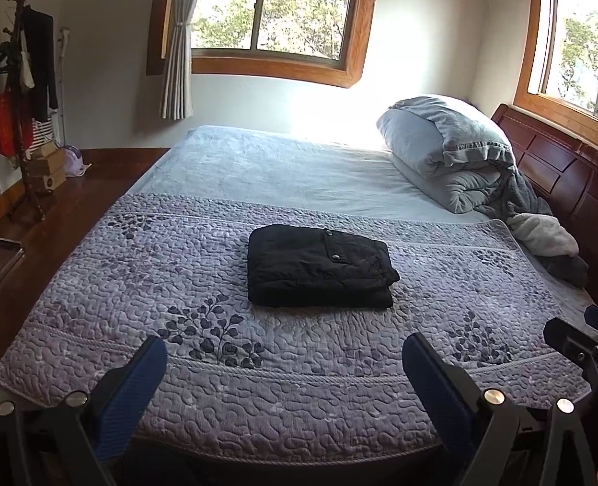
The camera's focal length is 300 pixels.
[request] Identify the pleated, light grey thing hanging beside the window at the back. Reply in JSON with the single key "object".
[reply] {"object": "curtain"}
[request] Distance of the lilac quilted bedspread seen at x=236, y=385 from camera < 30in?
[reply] yep
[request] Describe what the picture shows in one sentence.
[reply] A folded black garment lies on a quilted, leaf-patterned bedspread in a sunlit bedroom with wood-framed windows, with bedding piled near the headboard and dark gripper jaws in the foreground.
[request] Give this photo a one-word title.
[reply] Bedroom
